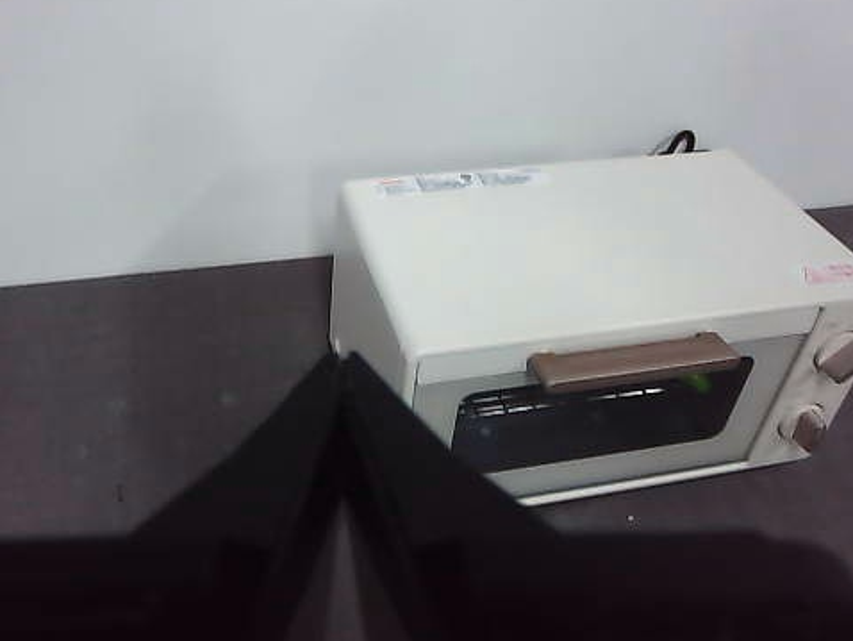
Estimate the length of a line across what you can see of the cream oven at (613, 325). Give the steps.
Physical size ≈ 26.6 cm
Endpoints: (601, 162), (626, 487)
Apparent size = sqrt((626 - 601)^2 + (487 - 162)^2) = 326 px
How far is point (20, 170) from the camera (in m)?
0.80
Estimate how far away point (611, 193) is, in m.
0.66
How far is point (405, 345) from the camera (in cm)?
51.3
